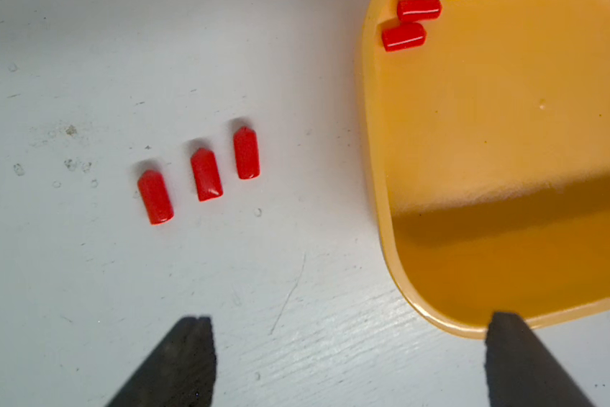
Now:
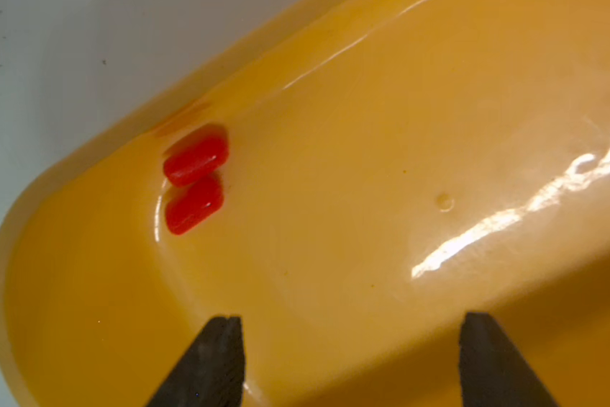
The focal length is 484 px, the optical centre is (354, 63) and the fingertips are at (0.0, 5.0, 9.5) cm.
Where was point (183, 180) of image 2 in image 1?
[403, 17]
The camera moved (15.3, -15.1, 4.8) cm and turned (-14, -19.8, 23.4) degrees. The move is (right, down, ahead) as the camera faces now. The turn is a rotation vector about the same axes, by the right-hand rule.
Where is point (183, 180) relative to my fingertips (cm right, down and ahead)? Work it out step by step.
Same point in image 1: (403, 17)
Lens distortion: small
With the camera's turn undone = (403, 17) rotated by (14, 19.8, -23.4) degrees = (537, -173)
Shift in x = 537 − 183 = 354 px
Pixels from centre = 537 − 354 = 183 px
Depth = (focal length × move right − pixels from centre × move ahead) ÷ shift = (484 × 15.3 − 183 × 4.8) ÷ 354 = (7405.2 − 878.4) ÷ 354 = 6526.8 ÷ 354 = 18.4 cm
Right of the camera ≈ -6.5 cm
Down from the camera ≈ 4.1 cm
Offset = (right, down, depth) − fingertips = (-6.5, 4.1, 18.4) − (0.0, 5.0, 9.5) = (-6.5, -0.9, 8.9) cm
Between the fingers? no
